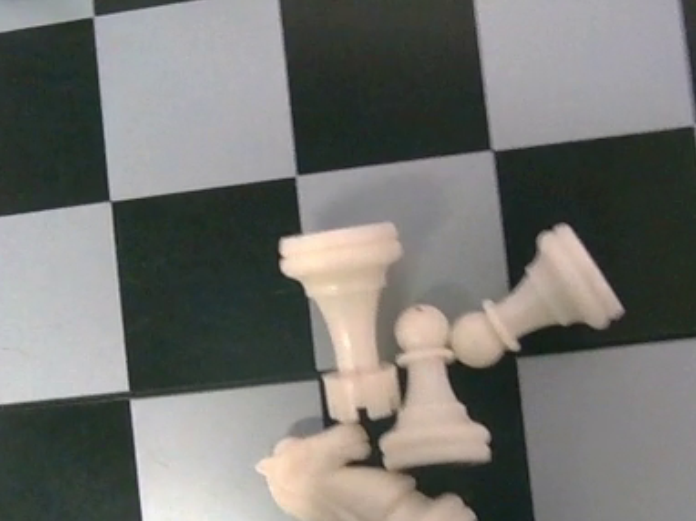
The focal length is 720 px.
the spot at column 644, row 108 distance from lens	11.2 cm.
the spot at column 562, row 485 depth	10.6 cm.
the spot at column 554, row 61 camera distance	11.5 cm.
